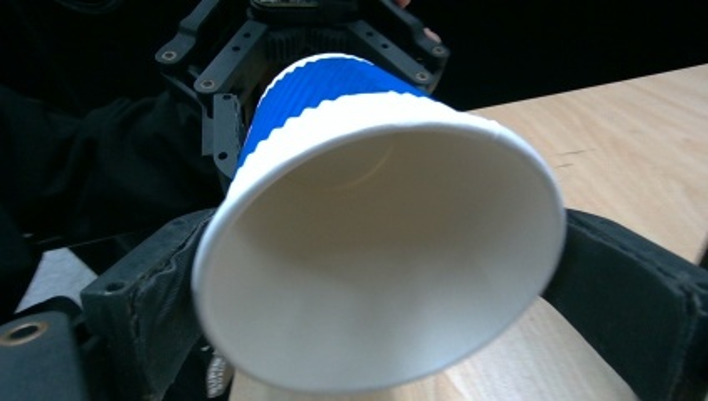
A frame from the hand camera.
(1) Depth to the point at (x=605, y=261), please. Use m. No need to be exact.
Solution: I'd say 0.07 m.
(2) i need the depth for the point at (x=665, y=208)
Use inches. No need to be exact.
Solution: The camera is 11 in from the point at (x=665, y=208).
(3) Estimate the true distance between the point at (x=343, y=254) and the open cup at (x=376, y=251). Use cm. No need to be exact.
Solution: About 1 cm apart.
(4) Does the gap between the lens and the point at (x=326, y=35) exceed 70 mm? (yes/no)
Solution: Yes
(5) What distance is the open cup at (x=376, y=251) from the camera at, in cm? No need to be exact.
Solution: 11 cm from the camera.
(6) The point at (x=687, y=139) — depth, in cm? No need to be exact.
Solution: Roughly 34 cm from the viewpoint.
